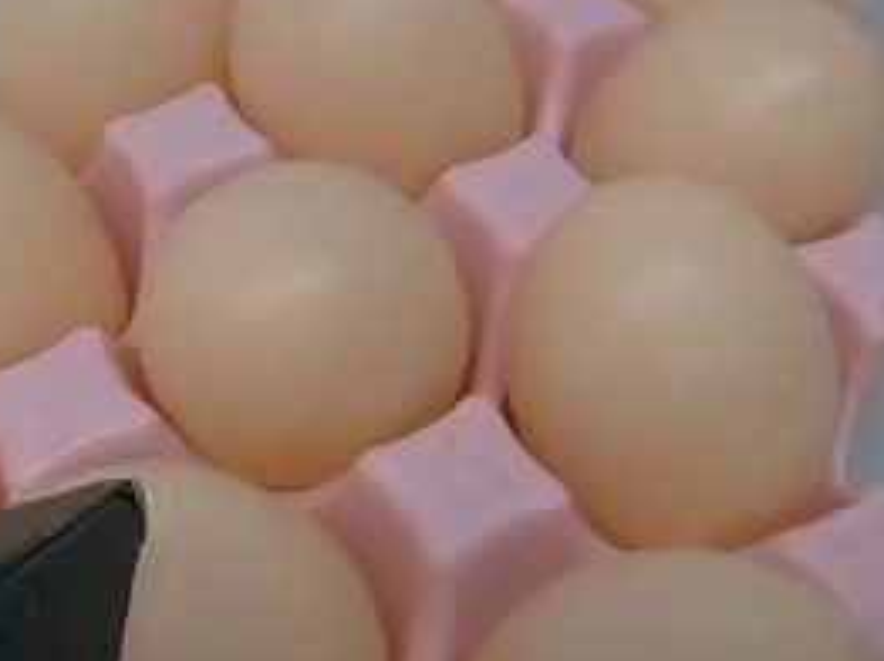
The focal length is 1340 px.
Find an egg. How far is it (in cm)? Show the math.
Position in the image: (369, 48)
Edges: (238, 5), (520, 99)
Apparent span = sqrt((520 - 238)^2 + (99 - 5)^2) = 297 px
True span ≈ 3.9 cm
Depth = focal length * true span / apparent span = 1340 * 3.9 / 297 = 17.6 cm
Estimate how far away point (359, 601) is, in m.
0.128
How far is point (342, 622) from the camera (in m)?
0.124
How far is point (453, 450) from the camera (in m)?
0.139
